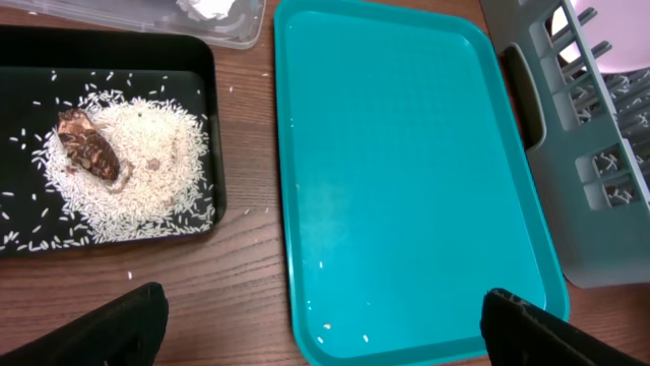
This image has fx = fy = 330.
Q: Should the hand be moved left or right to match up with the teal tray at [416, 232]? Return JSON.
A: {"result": "right"}
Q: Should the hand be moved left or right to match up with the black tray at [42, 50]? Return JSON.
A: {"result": "left"}
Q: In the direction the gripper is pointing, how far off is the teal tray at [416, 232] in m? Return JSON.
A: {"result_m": 0.217}
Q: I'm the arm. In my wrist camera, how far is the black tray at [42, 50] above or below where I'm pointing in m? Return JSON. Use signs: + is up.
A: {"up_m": 0.052}
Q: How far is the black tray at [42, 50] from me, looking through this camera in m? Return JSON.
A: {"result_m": 0.277}
